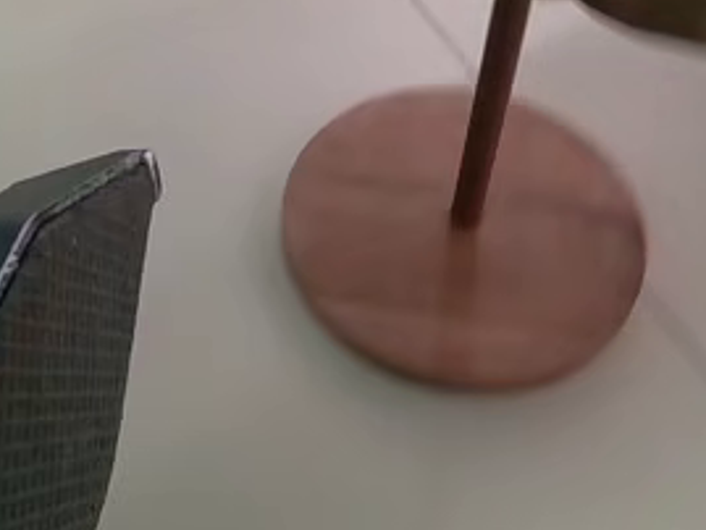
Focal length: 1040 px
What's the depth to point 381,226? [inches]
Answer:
Its depth is about 15.5 in.
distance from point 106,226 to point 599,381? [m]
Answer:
approx 0.303 m
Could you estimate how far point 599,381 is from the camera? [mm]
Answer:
Roughly 370 mm from the viewpoint.
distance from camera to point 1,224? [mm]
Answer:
The depth is 77 mm.
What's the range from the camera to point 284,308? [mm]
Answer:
It's 377 mm away.
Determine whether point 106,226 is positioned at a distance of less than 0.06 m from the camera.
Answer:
No.
